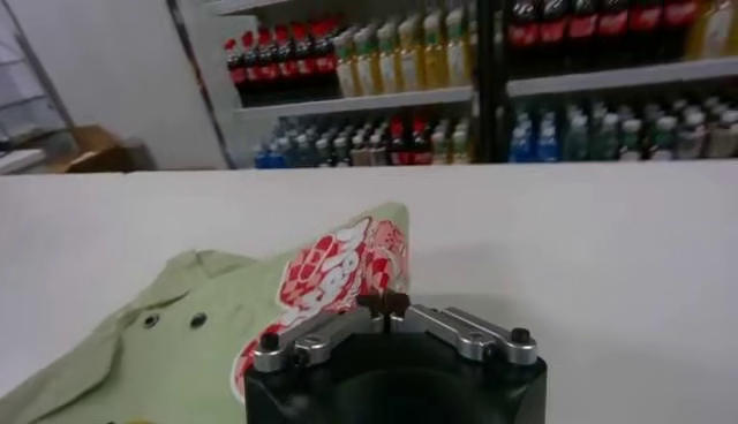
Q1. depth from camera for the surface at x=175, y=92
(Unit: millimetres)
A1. 2283

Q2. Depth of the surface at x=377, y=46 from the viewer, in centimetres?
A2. 122.2

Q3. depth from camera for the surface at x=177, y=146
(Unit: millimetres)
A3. 2519

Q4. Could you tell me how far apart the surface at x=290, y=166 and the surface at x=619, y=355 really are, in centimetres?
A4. 138.1

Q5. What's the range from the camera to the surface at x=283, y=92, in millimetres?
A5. 1384

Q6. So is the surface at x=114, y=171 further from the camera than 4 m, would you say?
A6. no

